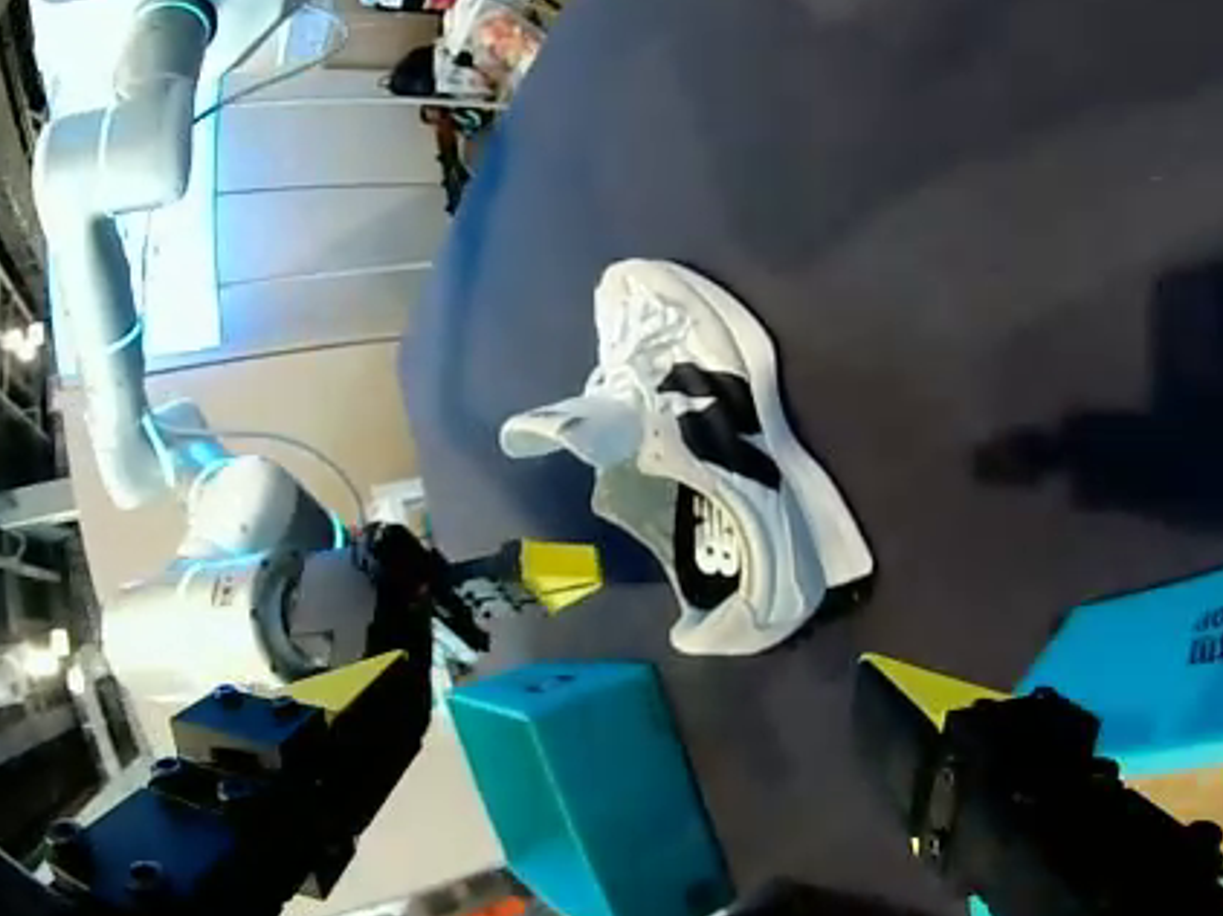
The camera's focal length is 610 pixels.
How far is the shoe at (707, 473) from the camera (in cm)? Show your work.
Physical size ~ 20.2 cm
Opposite edges: (599, 349), (818, 601)
Size in the image = sqrt((818 - 599)**2 + (601 - 349)**2) = 334 px
Distance from the camera = focal length * physical size / size in the image = 610 * 20.2 / 334 = 36.9 cm
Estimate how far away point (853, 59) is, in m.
0.29
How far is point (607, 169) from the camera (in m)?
0.51
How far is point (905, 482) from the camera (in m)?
0.33
